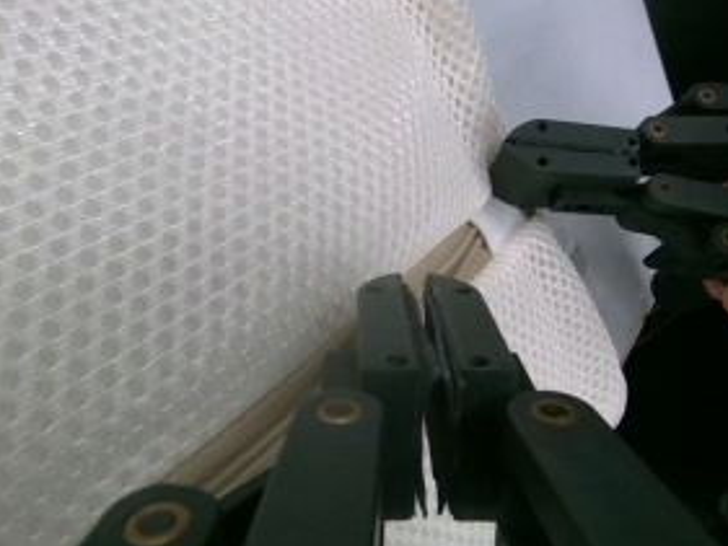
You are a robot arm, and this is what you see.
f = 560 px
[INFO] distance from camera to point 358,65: 0.14 metres
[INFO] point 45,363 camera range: 0.09 metres
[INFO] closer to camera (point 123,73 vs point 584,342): point 123,73
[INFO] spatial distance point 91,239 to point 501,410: 0.07 metres
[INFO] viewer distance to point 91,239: 0.09 metres
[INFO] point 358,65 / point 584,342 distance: 0.11 metres
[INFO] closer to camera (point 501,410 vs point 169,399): point 501,410
